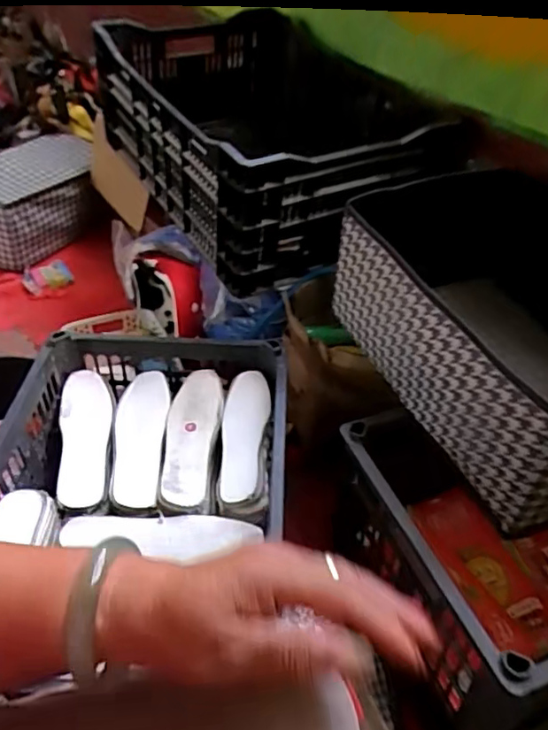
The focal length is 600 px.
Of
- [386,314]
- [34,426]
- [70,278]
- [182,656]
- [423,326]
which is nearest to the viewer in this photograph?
[182,656]

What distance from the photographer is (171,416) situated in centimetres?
84.2

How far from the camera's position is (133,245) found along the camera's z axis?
130.3 cm

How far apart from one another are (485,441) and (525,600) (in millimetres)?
297

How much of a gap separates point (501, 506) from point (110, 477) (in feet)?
1.591

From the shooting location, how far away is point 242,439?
0.837 meters

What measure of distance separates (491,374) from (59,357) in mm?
599

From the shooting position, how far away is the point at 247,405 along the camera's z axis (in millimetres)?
850

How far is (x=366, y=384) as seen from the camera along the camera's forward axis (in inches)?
34.15

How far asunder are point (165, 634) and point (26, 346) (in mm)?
1192

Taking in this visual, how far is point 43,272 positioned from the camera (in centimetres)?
159.0

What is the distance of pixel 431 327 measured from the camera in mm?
642

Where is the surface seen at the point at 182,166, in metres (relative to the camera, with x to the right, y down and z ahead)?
(-0.151, -0.328, 0.988)

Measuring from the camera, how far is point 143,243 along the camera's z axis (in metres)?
1.266

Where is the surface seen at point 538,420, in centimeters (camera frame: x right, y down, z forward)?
(23.8, 5.0, 53.6)

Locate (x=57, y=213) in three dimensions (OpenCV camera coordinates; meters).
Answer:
(-0.613, -0.428, 1.691)

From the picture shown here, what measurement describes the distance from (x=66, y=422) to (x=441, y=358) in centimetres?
53.8

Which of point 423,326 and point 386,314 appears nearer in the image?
point 423,326

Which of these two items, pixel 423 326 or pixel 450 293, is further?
pixel 450 293

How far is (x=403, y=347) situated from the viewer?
2.320ft

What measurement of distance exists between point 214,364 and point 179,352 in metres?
0.055

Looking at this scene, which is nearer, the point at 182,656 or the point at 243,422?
the point at 182,656

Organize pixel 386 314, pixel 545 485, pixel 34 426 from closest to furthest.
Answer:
1. pixel 545 485
2. pixel 386 314
3. pixel 34 426
